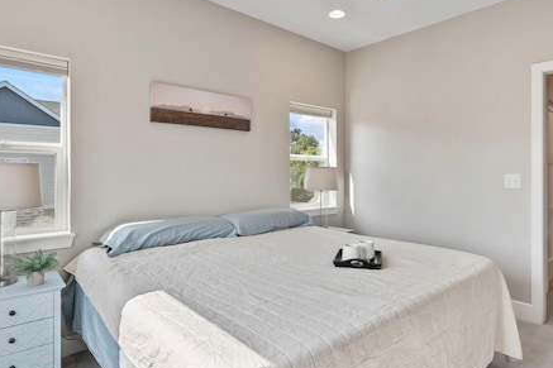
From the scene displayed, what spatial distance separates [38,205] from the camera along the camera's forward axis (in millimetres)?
2081

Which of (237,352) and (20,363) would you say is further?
(20,363)

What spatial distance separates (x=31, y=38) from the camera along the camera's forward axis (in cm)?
243

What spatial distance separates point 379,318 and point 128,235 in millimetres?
1744

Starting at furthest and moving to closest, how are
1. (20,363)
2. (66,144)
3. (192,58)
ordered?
(192,58) > (66,144) > (20,363)

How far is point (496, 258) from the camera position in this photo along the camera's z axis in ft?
10.3

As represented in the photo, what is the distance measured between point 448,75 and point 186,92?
2580 mm

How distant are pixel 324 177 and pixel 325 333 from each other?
2593mm

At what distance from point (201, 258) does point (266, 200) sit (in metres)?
1.50

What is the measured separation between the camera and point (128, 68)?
2830mm

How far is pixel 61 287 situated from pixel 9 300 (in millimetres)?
233

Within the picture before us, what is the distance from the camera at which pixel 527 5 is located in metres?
2.91

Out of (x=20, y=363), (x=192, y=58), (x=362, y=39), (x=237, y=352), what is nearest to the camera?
(x=237, y=352)

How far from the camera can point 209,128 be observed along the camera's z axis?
10.8 feet

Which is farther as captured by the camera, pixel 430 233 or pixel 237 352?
pixel 430 233

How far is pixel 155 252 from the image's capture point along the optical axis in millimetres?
2388

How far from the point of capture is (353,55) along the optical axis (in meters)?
4.41

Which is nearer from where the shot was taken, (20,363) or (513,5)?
(20,363)

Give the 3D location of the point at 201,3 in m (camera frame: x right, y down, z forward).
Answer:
(-0.66, -1.64, 3.22)

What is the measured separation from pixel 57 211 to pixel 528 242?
3.77 meters

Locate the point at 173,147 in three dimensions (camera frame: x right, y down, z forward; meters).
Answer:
(-0.86, -0.31, 3.07)

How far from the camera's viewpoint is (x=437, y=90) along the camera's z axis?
357cm

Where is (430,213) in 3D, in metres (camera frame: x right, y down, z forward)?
(1.65, 0.31, 3.64)
